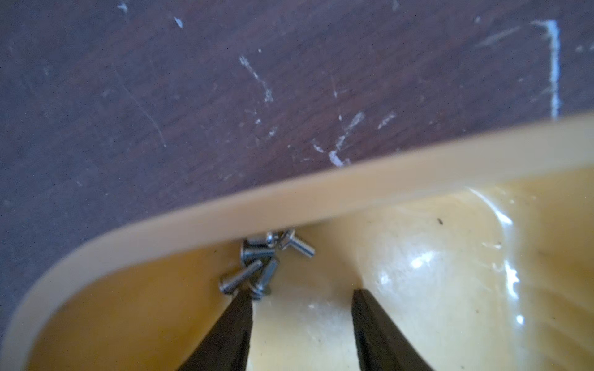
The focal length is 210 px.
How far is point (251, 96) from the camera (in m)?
0.091
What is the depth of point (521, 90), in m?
0.081
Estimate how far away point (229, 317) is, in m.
0.075
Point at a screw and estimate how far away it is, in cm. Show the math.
Position in the image: (232, 281)
Edges: (220, 290), (253, 261)
Apparent size = √((253 - 220)² + (290 - 261)²) = 44 px
Physical size ≈ 2.2 cm
Distance = focal length · physical size / apparent size = 210 · 2.2 / 44 = 10.5 cm
